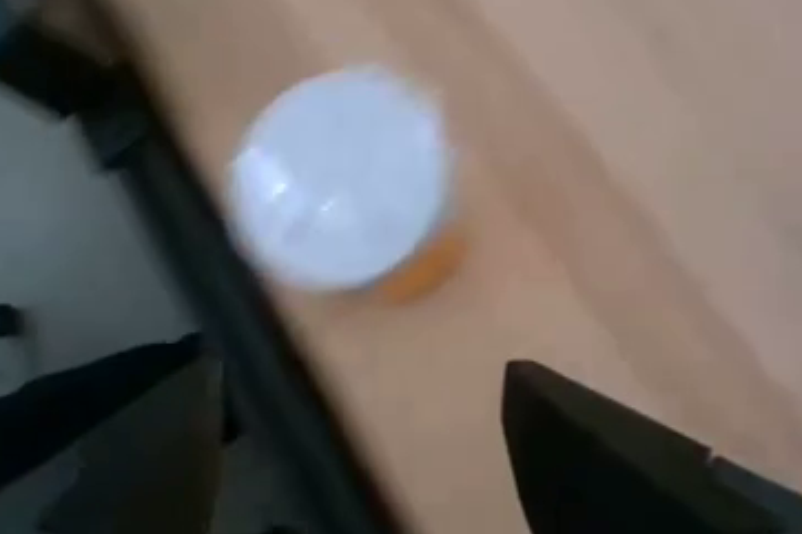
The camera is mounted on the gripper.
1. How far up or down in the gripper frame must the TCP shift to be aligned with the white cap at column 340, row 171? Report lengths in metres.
The vertical component of the white cap at column 340, row 171's offset from the gripper axis, in the wrist image, is 0.023 metres up.
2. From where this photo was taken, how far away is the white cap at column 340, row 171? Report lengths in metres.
The camera sees the white cap at column 340, row 171 at a depth of 0.141 metres.
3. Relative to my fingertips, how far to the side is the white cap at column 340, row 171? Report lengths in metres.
With respect to the gripper tips, the lateral displacement of the white cap at column 340, row 171 is 0.004 metres left.
